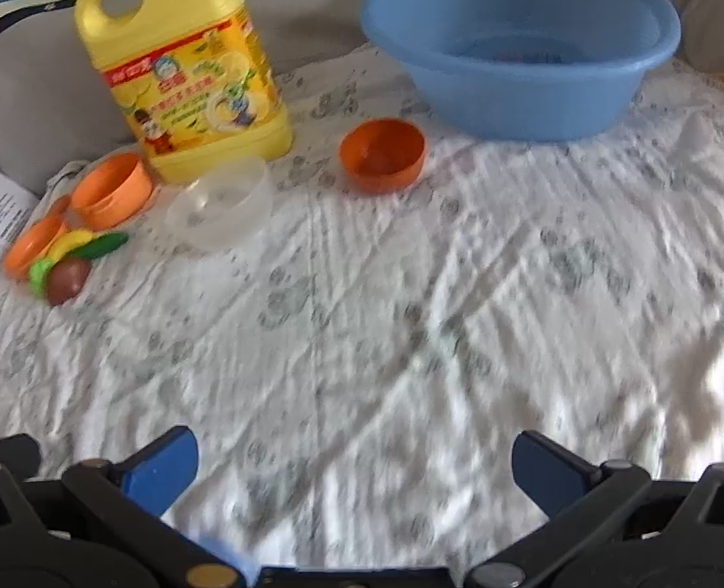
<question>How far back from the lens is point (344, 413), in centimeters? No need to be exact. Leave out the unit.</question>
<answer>27</answer>
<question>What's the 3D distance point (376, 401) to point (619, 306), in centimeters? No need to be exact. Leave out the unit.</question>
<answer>15</answer>
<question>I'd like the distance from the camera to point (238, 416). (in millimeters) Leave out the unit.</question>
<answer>281</answer>
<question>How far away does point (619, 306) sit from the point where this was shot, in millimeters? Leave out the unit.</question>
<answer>259</answer>
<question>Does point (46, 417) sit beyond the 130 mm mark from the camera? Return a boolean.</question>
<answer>true</answer>
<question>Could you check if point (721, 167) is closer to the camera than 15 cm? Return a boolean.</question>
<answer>false</answer>
